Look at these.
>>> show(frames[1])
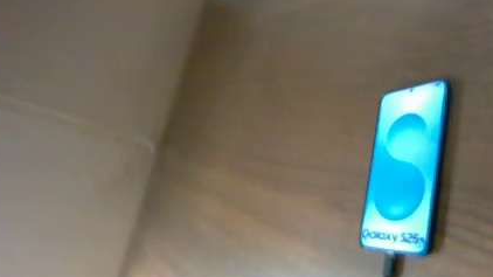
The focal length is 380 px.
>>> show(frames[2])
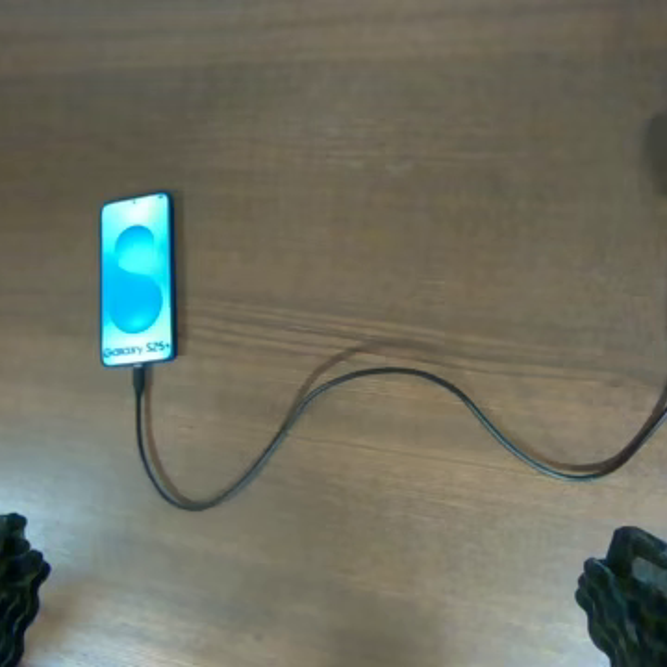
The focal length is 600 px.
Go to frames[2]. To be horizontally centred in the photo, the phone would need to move right.
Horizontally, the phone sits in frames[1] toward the right.
